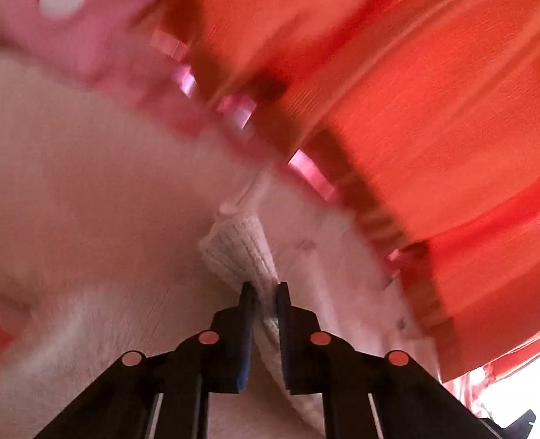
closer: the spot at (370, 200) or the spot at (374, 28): the spot at (374, 28)
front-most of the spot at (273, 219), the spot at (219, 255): the spot at (219, 255)
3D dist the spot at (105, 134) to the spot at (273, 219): 161 mm
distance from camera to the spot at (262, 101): 254 mm
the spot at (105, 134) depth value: 159 mm
